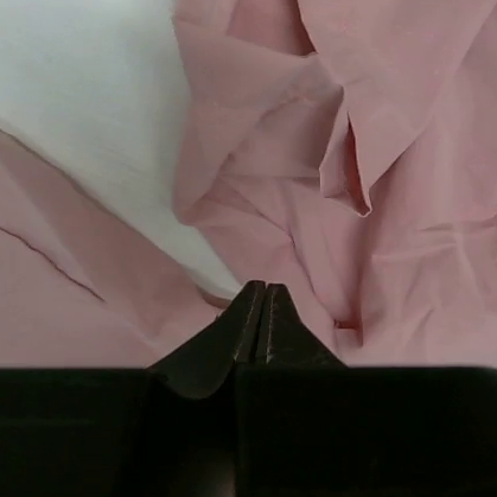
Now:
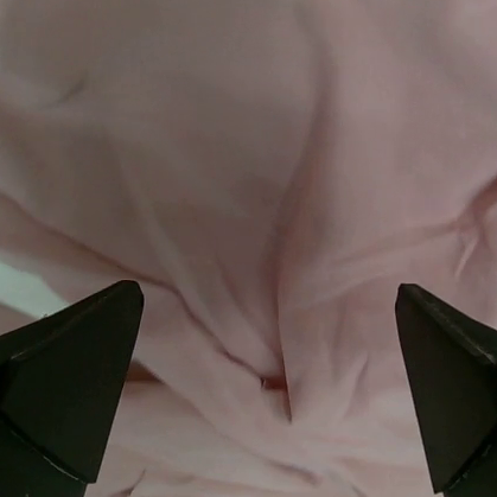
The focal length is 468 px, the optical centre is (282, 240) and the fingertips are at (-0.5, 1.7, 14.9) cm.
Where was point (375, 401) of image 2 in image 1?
[430, 341]
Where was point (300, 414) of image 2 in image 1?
[370, 342]
